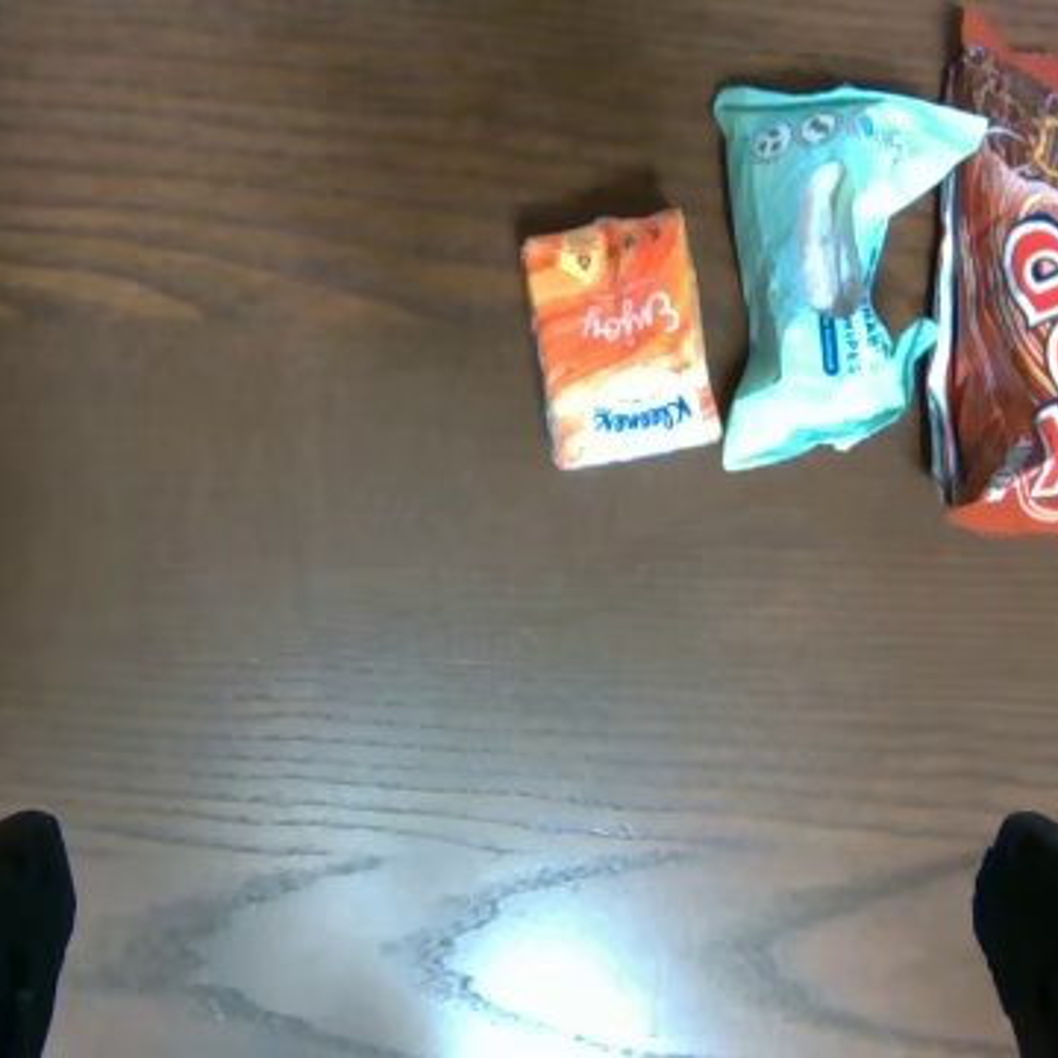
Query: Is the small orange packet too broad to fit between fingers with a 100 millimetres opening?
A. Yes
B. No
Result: B.
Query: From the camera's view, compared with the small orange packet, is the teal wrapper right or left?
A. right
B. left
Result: A.
